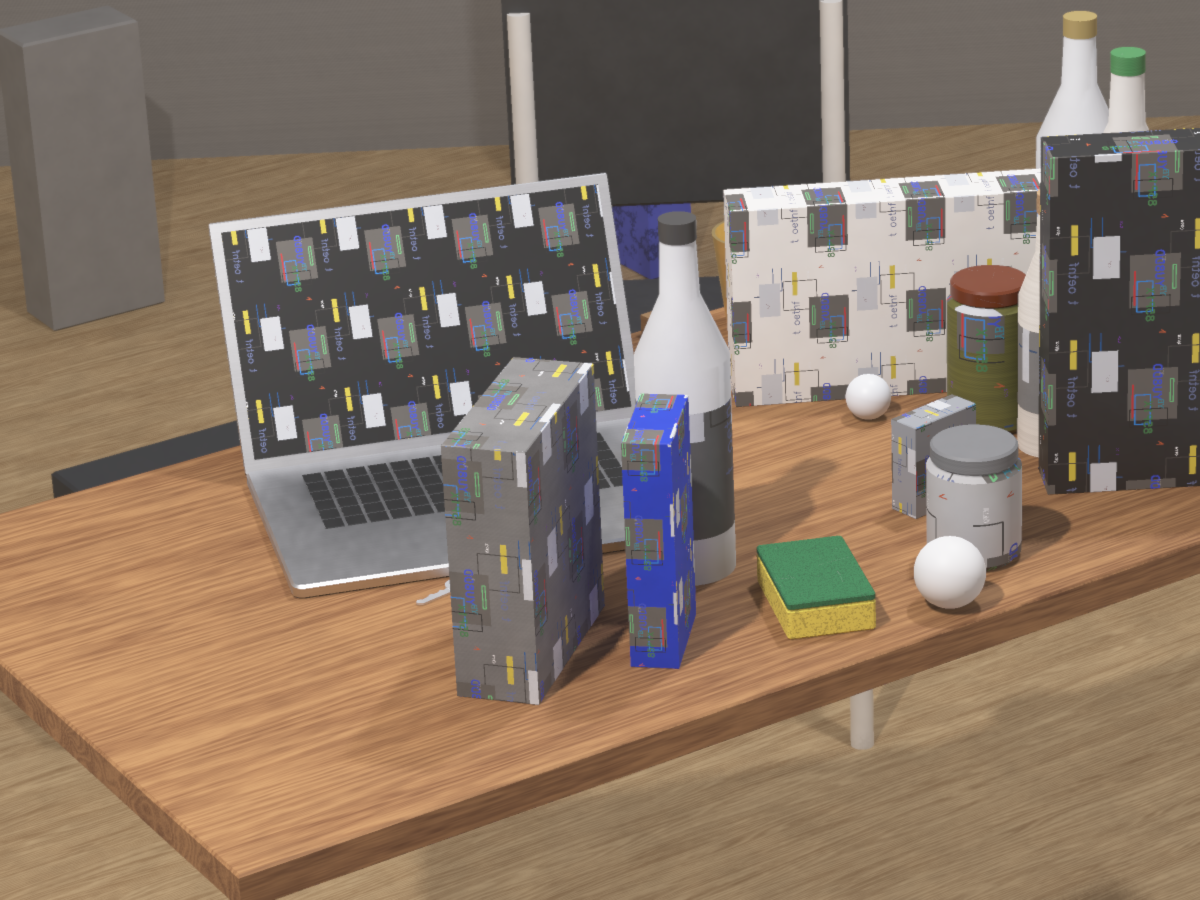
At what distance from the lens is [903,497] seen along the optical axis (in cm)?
309.5

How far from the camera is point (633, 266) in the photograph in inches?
234.60

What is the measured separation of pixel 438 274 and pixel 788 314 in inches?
12.21

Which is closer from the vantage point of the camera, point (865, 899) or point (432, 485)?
point (432, 485)

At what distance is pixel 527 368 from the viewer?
9.447ft

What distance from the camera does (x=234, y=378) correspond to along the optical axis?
3.208 meters

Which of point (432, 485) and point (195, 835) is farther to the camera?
point (432, 485)

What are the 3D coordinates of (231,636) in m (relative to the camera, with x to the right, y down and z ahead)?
(-0.291, 0.147, 2.950)

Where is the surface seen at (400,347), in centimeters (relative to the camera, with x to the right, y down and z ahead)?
(-17.3, -8.9, 323.8)

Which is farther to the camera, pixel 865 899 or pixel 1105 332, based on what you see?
pixel 865 899

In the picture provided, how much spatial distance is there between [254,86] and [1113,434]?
11.794ft

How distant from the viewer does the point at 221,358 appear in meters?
5.711

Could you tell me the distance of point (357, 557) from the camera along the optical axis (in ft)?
9.984

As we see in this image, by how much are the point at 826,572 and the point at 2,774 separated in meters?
1.870

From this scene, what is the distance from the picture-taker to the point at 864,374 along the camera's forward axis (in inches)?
130.44

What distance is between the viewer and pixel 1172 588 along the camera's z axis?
4868mm

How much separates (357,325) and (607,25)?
139.0 cm
